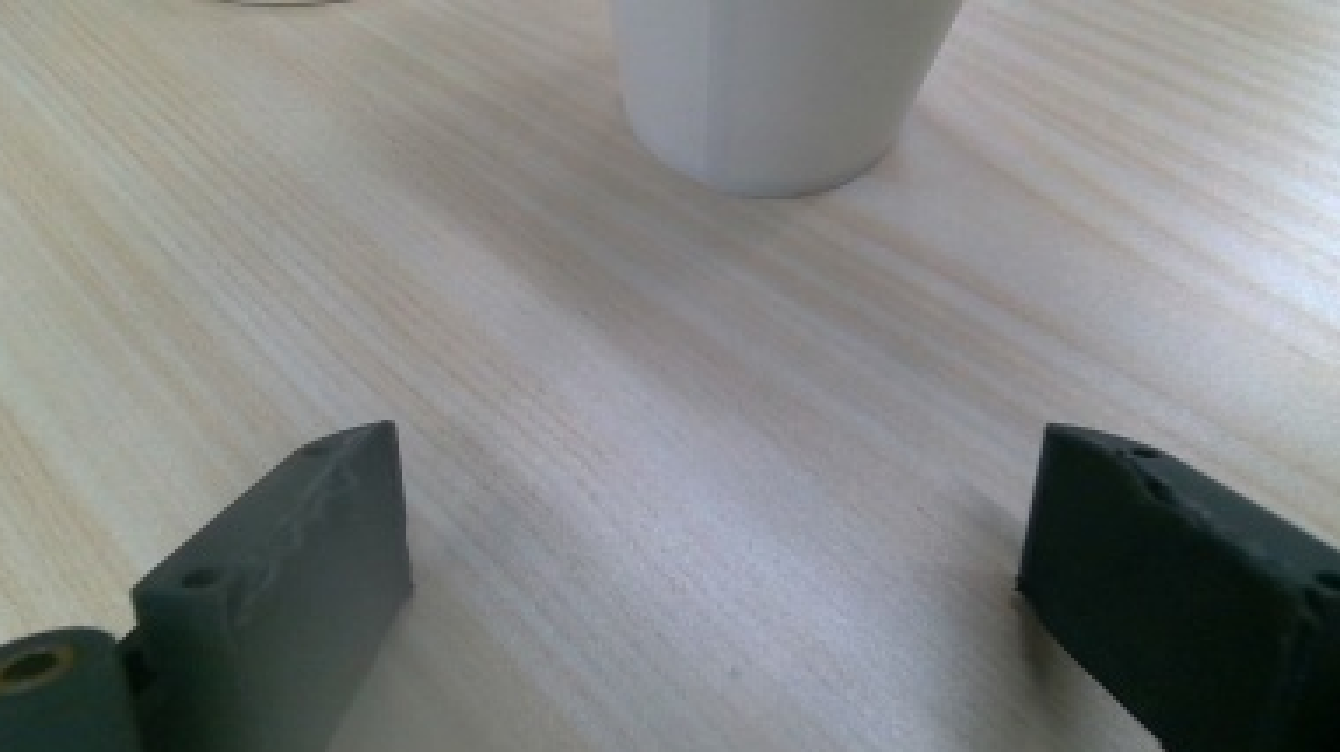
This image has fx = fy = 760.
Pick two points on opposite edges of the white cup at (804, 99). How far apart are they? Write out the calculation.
True span ≈ 5.1 cm
Edge pixels: (624, 99), (911, 99)
Span in pixels = 911 - 624 = 287 px
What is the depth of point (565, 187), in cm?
14.0
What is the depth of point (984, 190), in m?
0.140
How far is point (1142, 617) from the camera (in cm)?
7.3
